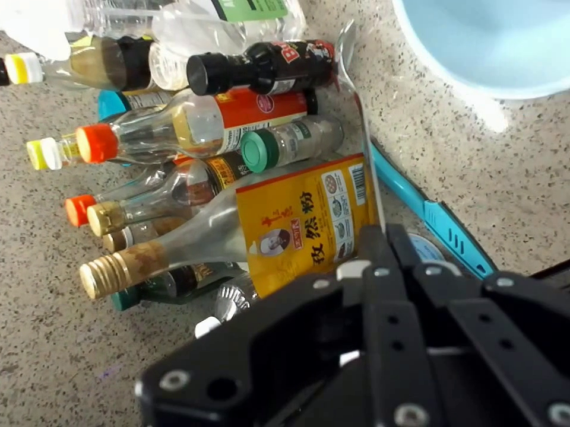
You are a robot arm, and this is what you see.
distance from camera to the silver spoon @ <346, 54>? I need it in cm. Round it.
approximately 45 centimetres
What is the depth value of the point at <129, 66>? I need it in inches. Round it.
approximately 20 inches
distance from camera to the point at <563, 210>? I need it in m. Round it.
approximately 0.33 metres
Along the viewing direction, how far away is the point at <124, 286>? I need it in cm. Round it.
approximately 35 centimetres
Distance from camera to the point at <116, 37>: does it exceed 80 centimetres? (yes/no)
no
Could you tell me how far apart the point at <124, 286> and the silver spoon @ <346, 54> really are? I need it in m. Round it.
approximately 0.31 metres
